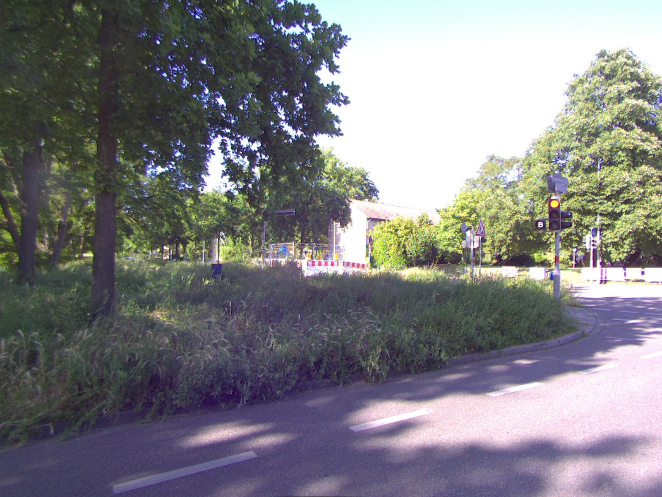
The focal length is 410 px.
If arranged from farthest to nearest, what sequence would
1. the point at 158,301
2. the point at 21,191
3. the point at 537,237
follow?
the point at 537,237 → the point at 21,191 → the point at 158,301

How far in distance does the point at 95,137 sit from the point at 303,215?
91.9 feet

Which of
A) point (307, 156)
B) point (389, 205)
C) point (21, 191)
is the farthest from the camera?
point (389, 205)

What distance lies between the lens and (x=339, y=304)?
7369mm

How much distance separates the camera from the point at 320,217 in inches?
1368

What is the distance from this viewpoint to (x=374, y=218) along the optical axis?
5958 centimetres

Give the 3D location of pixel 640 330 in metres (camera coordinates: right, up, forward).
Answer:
(6.69, -1.70, 8.97)

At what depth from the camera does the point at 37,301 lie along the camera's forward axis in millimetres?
6609

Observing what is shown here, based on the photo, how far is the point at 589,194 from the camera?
29.0 m

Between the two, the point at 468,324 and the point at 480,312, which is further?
the point at 480,312

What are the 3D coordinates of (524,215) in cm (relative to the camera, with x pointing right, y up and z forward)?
(1469, 240, 3130)

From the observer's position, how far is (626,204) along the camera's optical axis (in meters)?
27.8

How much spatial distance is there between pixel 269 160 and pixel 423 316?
3.54m

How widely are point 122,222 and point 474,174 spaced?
4685 cm

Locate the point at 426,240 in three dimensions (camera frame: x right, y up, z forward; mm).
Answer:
(10571, 908, 45568)

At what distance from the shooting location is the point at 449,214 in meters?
41.3

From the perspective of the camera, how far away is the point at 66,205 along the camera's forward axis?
2644 cm

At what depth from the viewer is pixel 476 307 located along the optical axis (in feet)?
25.5

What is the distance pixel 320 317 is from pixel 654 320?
8.83 m

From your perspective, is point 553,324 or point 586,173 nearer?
point 553,324

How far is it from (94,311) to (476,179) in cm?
5478

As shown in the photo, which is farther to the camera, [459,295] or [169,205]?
[169,205]

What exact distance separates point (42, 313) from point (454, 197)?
4806cm
